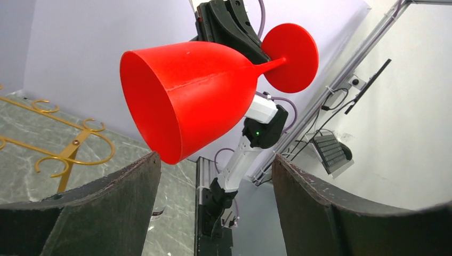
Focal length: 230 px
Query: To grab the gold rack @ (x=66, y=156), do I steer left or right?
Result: Left, that's it.
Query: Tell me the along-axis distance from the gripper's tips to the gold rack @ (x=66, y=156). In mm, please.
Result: About 83 millimeters, forward only.
